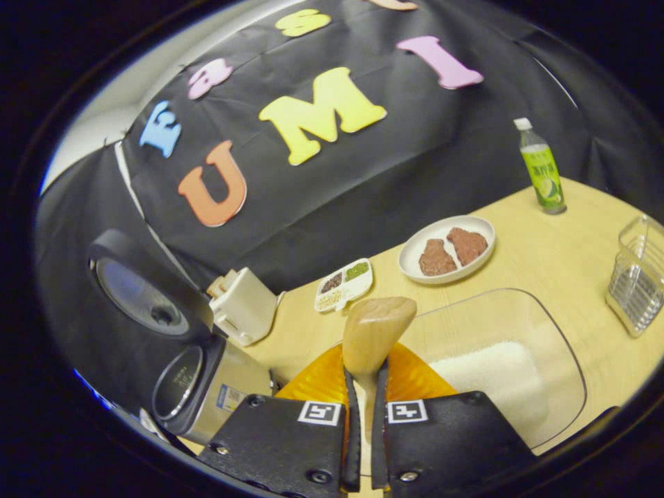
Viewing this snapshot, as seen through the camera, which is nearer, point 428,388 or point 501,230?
point 428,388

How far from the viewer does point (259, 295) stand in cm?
60.8

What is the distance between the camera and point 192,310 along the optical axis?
23.8 centimetres

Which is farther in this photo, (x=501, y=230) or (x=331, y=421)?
(x=501, y=230)

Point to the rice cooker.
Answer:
(196, 387)

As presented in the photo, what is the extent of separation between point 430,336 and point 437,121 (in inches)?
25.29

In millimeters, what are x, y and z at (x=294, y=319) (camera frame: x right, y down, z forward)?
(-102, 205, 545)

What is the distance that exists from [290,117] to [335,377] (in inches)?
31.21

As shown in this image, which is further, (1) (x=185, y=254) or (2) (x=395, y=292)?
(1) (x=185, y=254)

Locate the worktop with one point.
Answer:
(561, 255)

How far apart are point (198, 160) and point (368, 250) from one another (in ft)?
2.47

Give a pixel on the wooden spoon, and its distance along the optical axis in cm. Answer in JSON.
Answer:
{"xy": [375, 331], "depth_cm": 9.2}

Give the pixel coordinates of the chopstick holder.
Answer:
(641, 279)

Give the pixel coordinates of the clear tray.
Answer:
(561, 359)

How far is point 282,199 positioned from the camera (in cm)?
70.4

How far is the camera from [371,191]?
649 millimetres

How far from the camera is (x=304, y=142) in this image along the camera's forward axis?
64.1 centimetres

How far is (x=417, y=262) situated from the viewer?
447 millimetres

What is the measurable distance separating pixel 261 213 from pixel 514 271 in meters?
0.72

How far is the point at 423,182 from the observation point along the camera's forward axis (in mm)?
598

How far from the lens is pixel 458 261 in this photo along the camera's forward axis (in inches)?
14.69

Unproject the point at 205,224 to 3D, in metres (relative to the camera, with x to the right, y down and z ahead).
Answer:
(-0.470, -0.104, 0.721)
